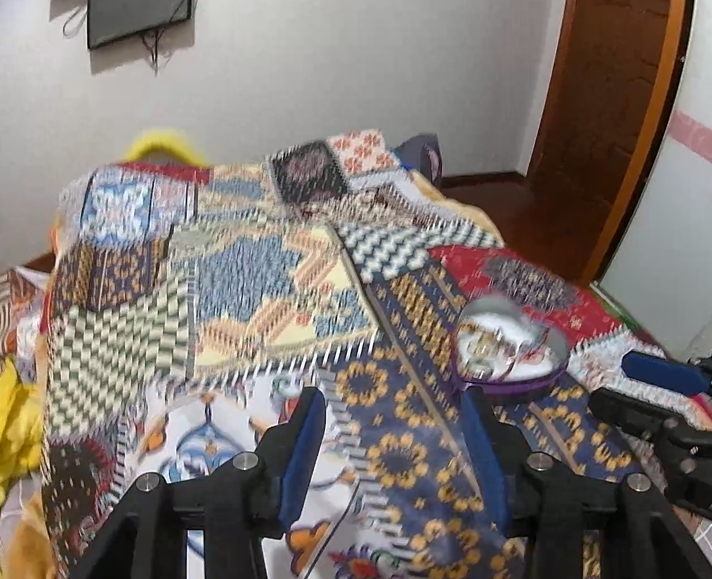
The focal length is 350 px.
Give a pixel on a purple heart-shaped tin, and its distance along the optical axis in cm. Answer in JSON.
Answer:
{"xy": [511, 347], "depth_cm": 25.4}

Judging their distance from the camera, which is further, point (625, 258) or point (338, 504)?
point (625, 258)

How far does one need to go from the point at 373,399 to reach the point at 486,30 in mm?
1838

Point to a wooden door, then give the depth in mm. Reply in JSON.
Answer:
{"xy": [612, 104], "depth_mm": 1221}

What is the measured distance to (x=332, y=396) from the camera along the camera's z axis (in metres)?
0.256

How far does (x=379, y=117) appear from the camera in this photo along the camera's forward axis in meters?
1.444

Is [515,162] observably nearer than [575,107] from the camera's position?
No

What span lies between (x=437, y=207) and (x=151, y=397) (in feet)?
1.772

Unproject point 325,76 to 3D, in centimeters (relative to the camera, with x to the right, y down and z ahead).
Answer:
(-14.9, -87.2, 122.2)

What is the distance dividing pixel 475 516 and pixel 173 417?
214mm

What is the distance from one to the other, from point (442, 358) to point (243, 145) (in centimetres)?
130.6

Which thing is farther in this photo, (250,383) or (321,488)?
(250,383)

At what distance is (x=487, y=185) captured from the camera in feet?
6.573

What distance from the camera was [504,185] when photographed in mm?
2026

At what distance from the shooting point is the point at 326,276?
0.351 m

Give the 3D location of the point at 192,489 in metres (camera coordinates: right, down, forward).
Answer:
(-0.043, 0.049, 0.070)

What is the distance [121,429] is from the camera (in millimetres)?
221

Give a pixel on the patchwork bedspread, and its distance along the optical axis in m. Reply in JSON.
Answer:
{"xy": [258, 295], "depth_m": 0.328}

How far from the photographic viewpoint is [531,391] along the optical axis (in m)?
0.221

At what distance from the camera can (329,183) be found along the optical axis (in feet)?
2.250
